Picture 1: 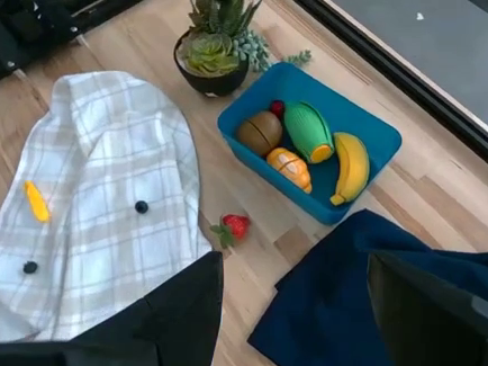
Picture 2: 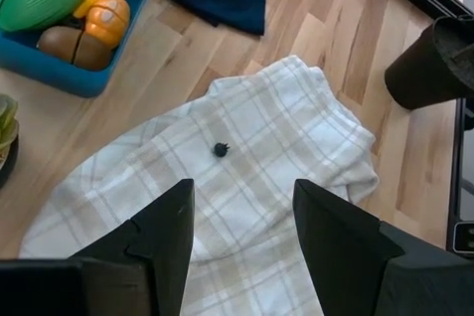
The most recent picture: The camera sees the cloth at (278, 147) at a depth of 37 centimeters.
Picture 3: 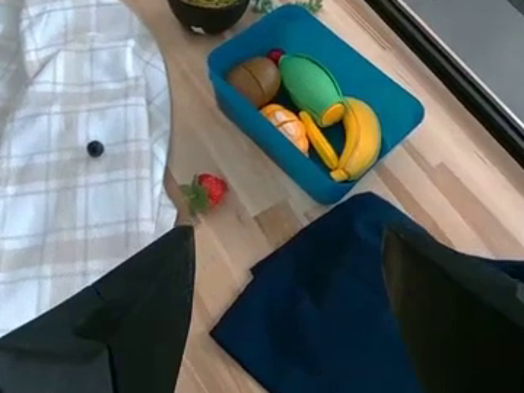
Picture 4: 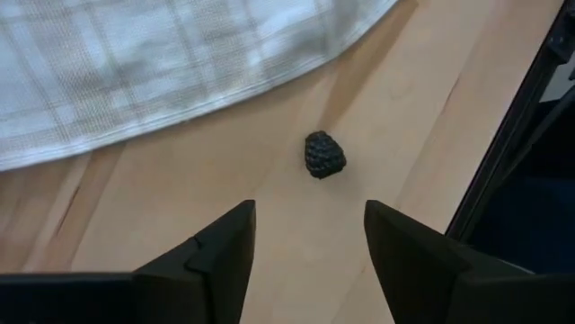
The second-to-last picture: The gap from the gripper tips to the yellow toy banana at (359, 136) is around 37 centimeters.
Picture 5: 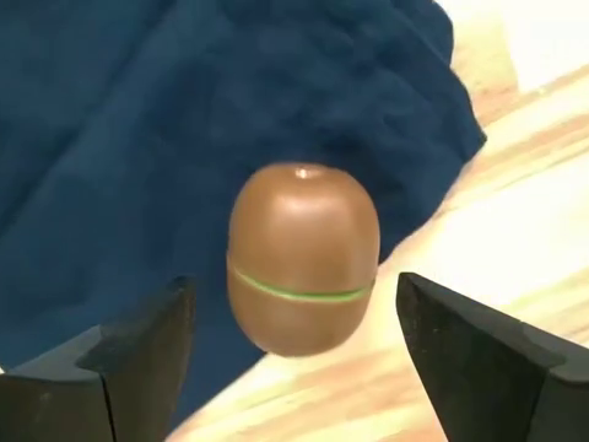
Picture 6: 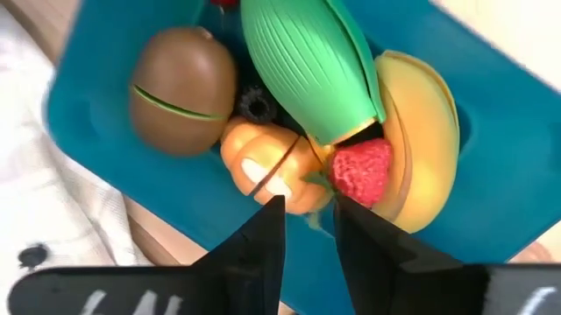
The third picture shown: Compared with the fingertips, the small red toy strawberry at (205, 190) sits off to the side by 5 centimeters left.
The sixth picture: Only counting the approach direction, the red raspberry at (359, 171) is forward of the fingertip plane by 3 centimeters.
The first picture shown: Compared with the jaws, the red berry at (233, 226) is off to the left.
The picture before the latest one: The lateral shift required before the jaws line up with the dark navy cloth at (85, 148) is 7 centimeters left.
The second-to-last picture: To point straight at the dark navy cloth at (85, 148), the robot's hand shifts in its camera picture up.
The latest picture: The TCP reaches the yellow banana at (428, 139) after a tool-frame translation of 5 centimeters right, 2 centimeters up and 3 centimeters forward.
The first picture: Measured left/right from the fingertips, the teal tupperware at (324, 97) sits 6 centimeters right.
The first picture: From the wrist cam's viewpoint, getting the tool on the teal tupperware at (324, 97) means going up.
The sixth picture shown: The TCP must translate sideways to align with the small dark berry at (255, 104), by 3 centimeters left.
